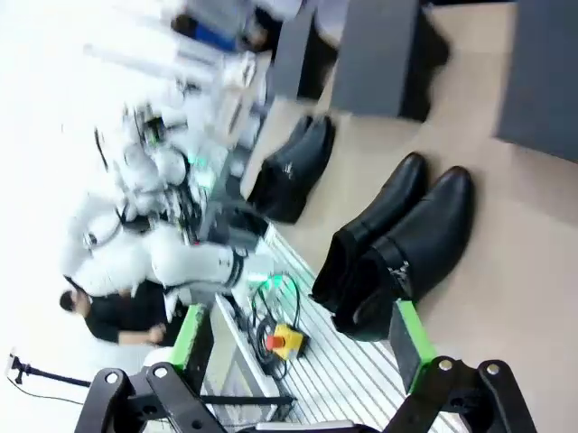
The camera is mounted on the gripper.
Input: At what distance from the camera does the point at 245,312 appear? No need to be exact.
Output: The point at 245,312 sits about 111 cm away.
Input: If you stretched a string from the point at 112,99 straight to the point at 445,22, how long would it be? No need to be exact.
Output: It comes to 383 cm.
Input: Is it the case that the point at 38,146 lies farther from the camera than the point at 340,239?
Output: Yes
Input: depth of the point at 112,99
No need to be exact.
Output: About 327 cm.
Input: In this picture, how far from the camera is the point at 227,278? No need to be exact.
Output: Roughly 100 cm from the viewpoint.
